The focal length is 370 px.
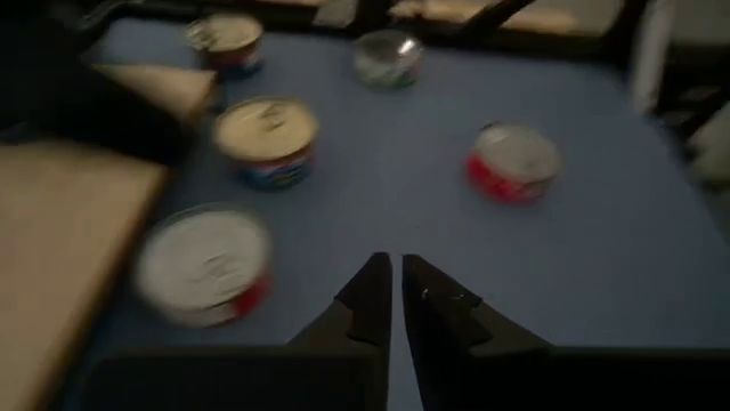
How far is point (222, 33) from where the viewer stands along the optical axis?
16.79 inches

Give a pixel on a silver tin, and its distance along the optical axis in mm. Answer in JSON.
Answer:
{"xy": [205, 263], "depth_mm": 249}

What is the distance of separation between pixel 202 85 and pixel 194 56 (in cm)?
14.0

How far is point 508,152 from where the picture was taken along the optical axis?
35.1 centimetres

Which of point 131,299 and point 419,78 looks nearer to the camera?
point 131,299

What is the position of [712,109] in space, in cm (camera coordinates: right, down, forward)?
(54.8, -15.9, 58.2)

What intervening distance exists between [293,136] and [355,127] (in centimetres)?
9.7

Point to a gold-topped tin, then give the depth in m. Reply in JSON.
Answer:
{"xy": [265, 130], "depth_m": 0.327}

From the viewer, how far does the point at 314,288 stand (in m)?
0.276

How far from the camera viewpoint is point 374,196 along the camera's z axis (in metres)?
0.340

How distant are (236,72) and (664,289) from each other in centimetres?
47.5

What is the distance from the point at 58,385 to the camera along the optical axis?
0.210 metres

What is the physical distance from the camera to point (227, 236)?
0.265 meters

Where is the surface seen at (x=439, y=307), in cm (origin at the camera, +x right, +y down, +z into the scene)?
(1.4, 1.9, 7.2)

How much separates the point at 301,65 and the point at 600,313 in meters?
0.420

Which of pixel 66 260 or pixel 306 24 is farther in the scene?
pixel 306 24

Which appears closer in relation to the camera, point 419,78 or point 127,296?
point 127,296

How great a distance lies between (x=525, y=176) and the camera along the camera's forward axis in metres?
0.331

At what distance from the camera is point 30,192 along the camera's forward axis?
0.254 m
